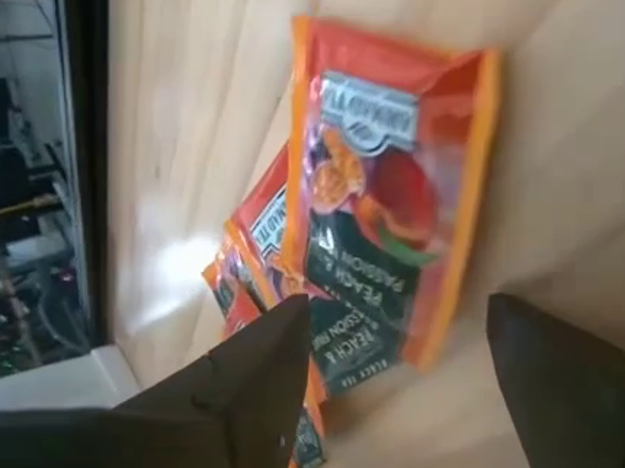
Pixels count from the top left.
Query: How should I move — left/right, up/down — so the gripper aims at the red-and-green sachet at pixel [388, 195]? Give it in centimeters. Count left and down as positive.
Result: (0.4, -2.5)
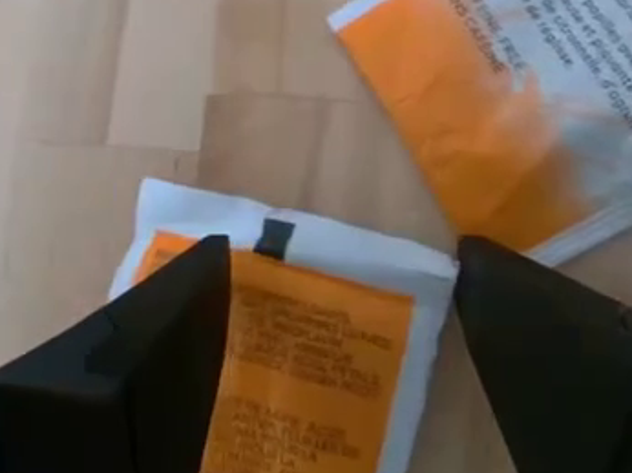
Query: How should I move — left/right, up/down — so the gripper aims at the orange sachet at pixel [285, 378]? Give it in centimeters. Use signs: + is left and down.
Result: (1.1, 1.4)
